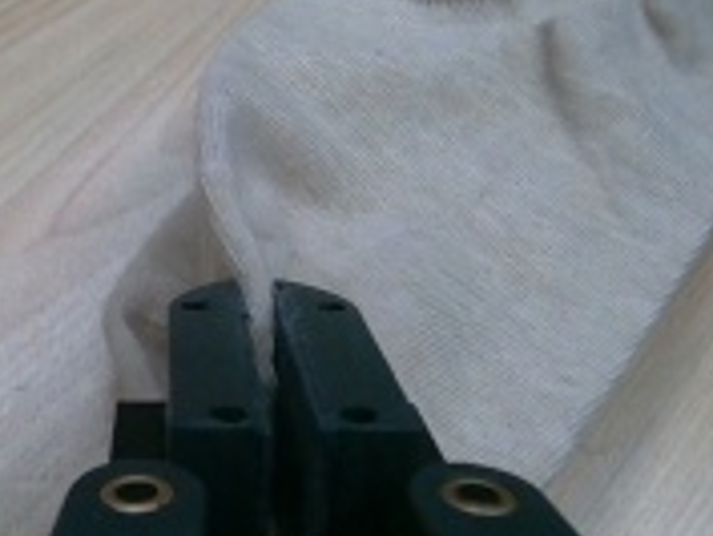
The 3D distance between the surface at column 501, row 191 and the surface at column 300, row 356 comes to 8.1 centimeters.
The 3D distance between the surface at column 517, row 22 and the surface at column 304, row 223 comes to 6.8 centimeters.
The 3D distance between the surface at column 138, row 22 and the surface at column 26, row 78 comes to 3.2 centimeters.
The surface at column 517, row 22 lies at roughly 18.0 centimeters from the camera.
The z-distance from the camera to the surface at column 304, row 223 is 14.1 centimeters.
The distance from the camera to the surface at column 26, row 78 comes out to 18.5 centimeters.
